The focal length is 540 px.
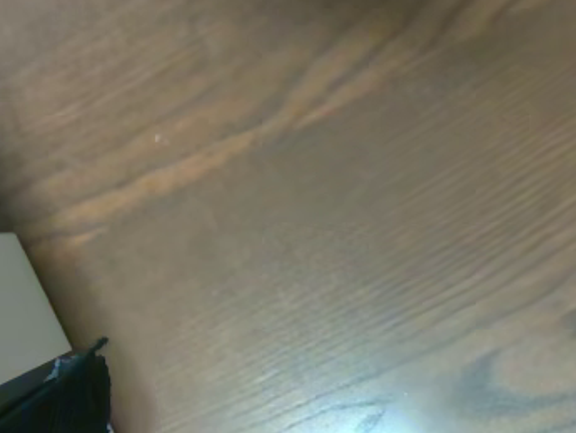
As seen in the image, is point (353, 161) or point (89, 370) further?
point (353, 161)

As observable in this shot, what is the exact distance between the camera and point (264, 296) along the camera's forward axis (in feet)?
1.157

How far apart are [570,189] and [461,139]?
0.242ft

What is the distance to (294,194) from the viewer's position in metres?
0.351

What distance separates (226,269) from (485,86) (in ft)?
0.665

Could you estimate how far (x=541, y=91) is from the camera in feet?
1.049

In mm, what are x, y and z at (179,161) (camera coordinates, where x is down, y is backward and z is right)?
(-36, -368, -70)

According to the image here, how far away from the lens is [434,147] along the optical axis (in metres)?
0.333

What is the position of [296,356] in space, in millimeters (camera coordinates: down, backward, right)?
(88, -347, 6)

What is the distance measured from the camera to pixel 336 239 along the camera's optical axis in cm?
34.4

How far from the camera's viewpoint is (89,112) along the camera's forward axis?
38.3cm

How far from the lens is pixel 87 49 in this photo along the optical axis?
1.264 feet

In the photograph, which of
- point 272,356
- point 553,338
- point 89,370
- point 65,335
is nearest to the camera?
point 89,370

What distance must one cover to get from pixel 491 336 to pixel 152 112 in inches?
10.33

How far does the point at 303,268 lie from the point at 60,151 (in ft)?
0.599

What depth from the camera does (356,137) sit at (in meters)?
0.344

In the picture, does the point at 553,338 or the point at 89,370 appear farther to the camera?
the point at 553,338

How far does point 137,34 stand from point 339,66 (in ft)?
0.458

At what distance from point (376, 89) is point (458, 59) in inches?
2.19

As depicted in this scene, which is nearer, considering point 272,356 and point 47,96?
point 272,356

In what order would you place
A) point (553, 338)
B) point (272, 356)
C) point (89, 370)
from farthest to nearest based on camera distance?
point (272, 356) → point (553, 338) → point (89, 370)

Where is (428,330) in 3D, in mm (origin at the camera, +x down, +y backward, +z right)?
(71, -330, 87)

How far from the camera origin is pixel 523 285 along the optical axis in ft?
1.045
